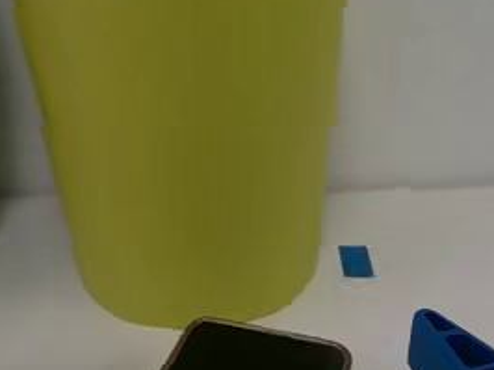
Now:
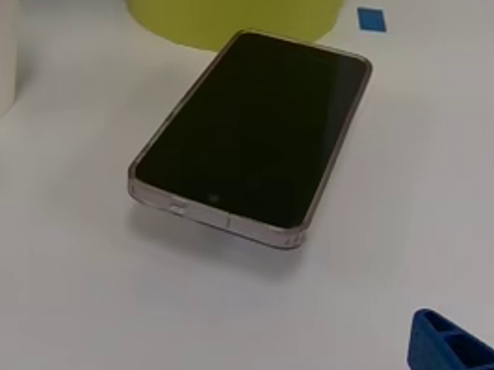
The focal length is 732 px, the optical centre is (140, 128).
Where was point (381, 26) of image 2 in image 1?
[367, 270]
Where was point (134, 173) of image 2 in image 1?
out of view
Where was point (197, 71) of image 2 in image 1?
[156, 363]
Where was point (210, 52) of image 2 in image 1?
[172, 333]
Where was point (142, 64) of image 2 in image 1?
[92, 359]
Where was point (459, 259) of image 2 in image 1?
out of view
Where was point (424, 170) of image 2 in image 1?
out of view
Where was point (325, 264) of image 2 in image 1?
out of view
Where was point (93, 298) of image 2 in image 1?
out of view
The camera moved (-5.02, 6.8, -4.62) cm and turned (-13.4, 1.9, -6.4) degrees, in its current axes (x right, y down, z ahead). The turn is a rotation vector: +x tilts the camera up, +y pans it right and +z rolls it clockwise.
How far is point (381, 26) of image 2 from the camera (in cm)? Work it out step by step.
In image 1: (367, 270)
Lens distortion: small
Without the rotation = (367, 270) rotated by (13.4, -1.9, 6.4) degrees = (329, 119)
Parallax in y = 119 - 26 = 93 px
Pixels from centre = 119 - 128 = -9 px
Depth = (focal length * move down - pixels from centre * move ahead) / parallax = (732 * 6.8 - (-9) * (-4.62)) / 93 = (4977.6 - 41.58) / 93 = 4936.02 / 93 = 53.1 cm
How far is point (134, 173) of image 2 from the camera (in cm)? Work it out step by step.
In image 1: out of view, so can't triangulate
Depth ≈ 30.9 cm
